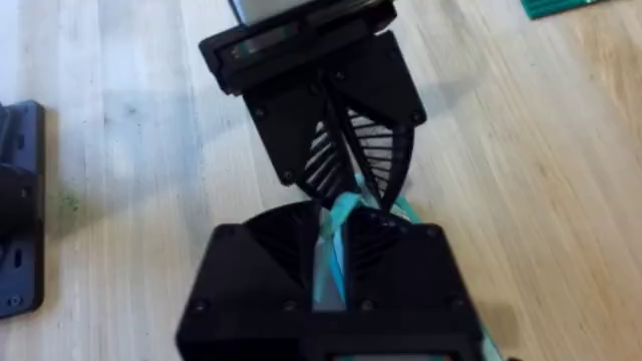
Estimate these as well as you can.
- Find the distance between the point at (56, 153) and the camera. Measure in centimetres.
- 35 centimetres.
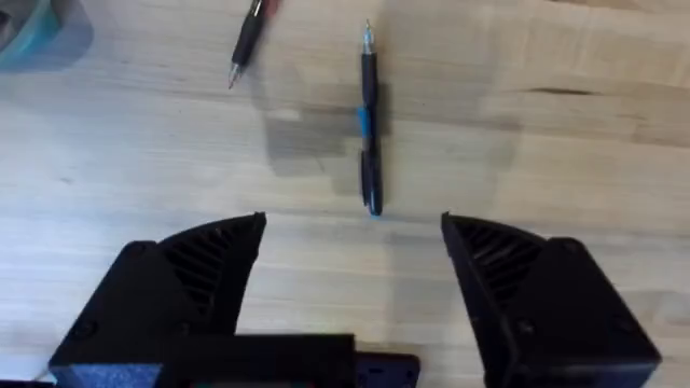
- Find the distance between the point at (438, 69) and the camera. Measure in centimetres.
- 29 centimetres.
